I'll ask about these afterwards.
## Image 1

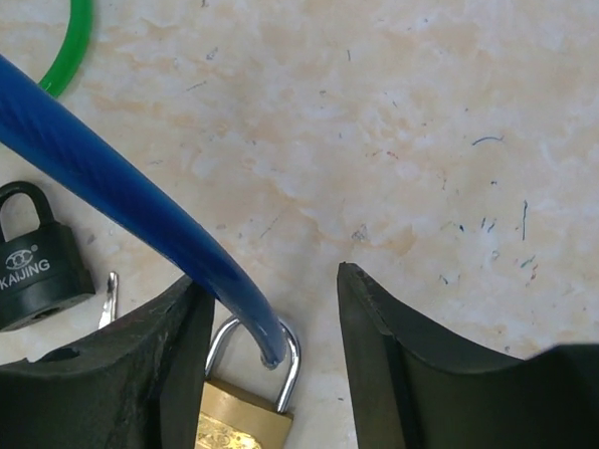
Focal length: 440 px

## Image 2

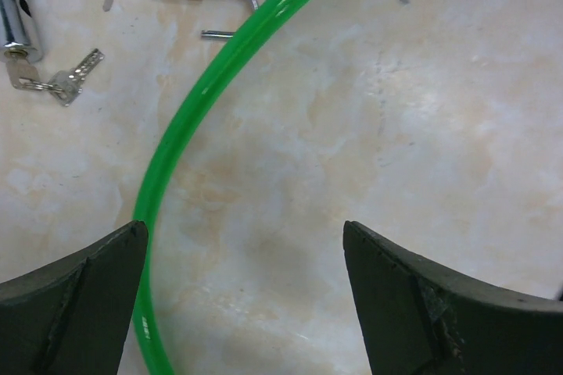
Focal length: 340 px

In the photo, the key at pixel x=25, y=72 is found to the left of the gripper.
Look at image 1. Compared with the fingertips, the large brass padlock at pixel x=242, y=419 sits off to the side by 0.9 inches left.
